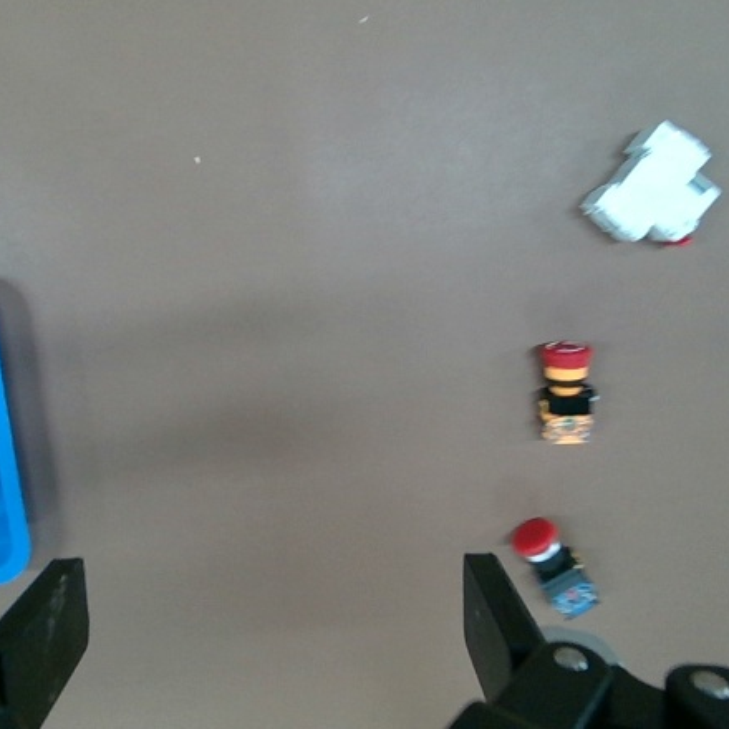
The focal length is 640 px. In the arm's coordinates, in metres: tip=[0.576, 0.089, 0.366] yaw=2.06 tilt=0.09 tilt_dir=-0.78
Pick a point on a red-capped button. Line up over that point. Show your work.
Red-capped button: pixel (532, 539)
Where the gripper would land: (335, 343)
Gap right in the image ≈ 0.159 m
Gap up in the image ≈ -0.159 m
Image right, in the arm's axes = (cos(yaw), sin(yaw)) = (cos(2.06), sin(2.06)) = (-0.470, 0.883)
Image up, in the arm's axes = (-sin(yaw), cos(yaw)) = (-0.883, -0.470)
Move = gap right × image right + gap up × image up = 0.159 × (-0.470, 0.883) + (-0.159) × (-0.883, -0.470) = (0.066, 0.215) m
Goal = tip + move = (0.576, 0.089) + (0.066, 0.215) = (0.642, 0.304) m
Distance to move = √(0.066² + 0.215²) = 0.225 m
Lined up before moving (within 0.02 m)? 0.225 ≥ 0.02, so no
